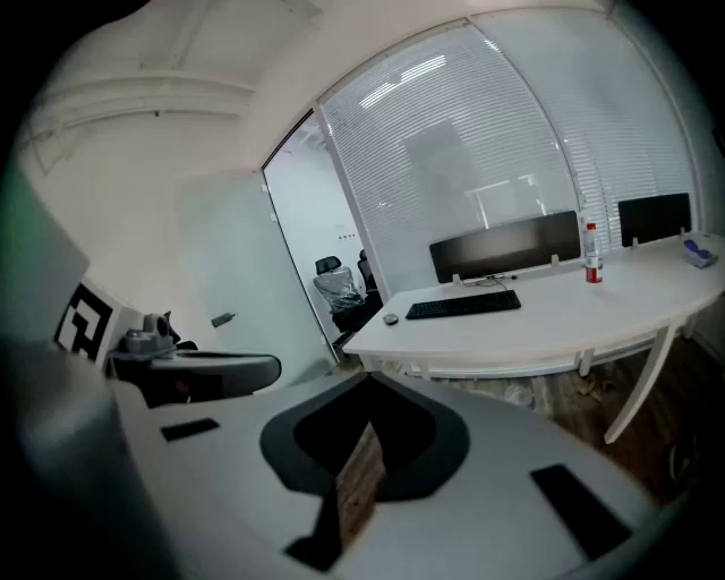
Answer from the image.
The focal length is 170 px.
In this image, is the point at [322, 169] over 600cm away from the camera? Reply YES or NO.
NO
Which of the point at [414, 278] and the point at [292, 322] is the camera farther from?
point at [292, 322]
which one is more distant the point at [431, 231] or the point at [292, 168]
point at [292, 168]
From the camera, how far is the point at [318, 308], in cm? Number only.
210
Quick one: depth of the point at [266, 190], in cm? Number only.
152
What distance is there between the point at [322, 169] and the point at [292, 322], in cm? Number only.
278
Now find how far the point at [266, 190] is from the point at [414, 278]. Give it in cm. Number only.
174
